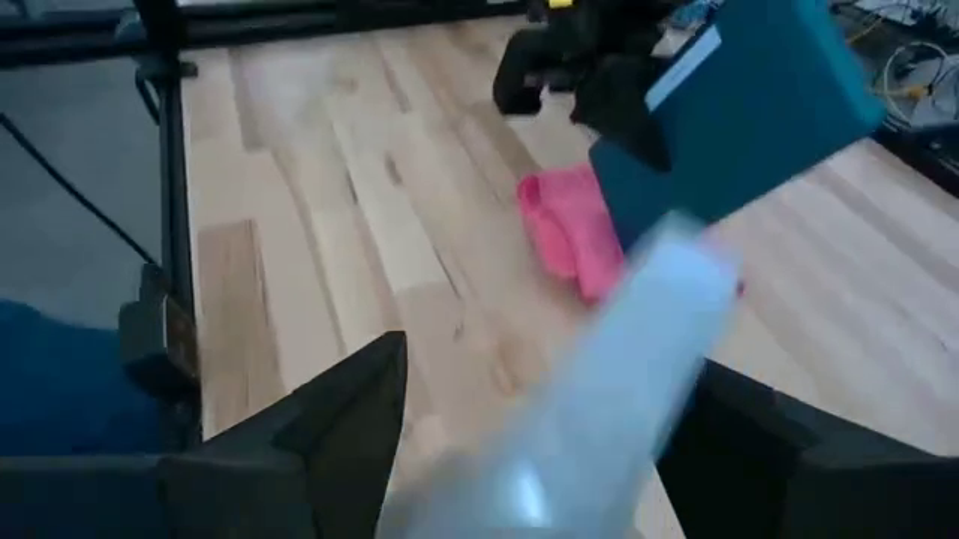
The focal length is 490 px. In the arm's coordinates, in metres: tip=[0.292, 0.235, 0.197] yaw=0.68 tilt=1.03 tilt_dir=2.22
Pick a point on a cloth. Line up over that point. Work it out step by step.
Cloth: pixel (570, 225)
Spot straight below the gripper: (480, 534)
Error right in the picture ≈ 0.070 m
Error up in the picture ≈ 0.214 m
Picture right, in the arm's axes = (cos(yaw), sin(yaw)) = (cos(0.68), sin(0.68)) = (0.778, 0.629)
Picture up, in the arm's axes = (-sin(yaw), cos(yaw)) = (-0.629, 0.778)
Move = error right × picture right + error up × picture up = 0.070 × (0.778, 0.629) + 0.214 × (-0.629, 0.778) = (-0.080, 0.211) m
New position = tip + move = (0.292, 0.235) + (-0.080, 0.211) = (0.212, 0.446) m
Distance to move = √((-0.080)² + 0.211²) = 0.226 m
Lined up before moving (within 0.02 m)? 0.226 ≥ 0.02, so no
